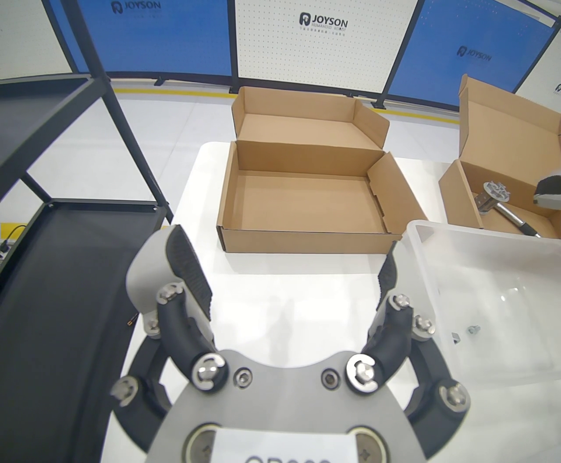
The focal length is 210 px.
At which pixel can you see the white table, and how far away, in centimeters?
(281, 286), 31.4 centimeters

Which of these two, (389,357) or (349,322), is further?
(349,322)

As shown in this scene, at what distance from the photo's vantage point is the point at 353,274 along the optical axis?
33.6 cm

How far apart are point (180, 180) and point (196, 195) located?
89.8 cm

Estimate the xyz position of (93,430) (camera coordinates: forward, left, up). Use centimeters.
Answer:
(28.8, 28.7, -30.6)

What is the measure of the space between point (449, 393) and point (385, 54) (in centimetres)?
239.0

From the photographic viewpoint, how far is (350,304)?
12.08 inches

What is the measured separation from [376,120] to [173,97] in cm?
190.5

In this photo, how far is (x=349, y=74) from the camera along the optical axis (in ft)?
5.858

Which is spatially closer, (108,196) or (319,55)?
(108,196)

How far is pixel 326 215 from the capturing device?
1.323 ft

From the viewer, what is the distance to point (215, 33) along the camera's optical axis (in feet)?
5.001

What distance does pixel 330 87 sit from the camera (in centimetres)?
185.7

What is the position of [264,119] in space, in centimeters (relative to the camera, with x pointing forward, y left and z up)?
(51.9, 3.3, 28.4)

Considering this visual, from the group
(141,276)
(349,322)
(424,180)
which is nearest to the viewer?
(141,276)

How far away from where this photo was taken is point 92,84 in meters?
0.330

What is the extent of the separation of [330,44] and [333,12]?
0.672 feet

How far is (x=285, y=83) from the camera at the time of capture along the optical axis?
5.981 ft
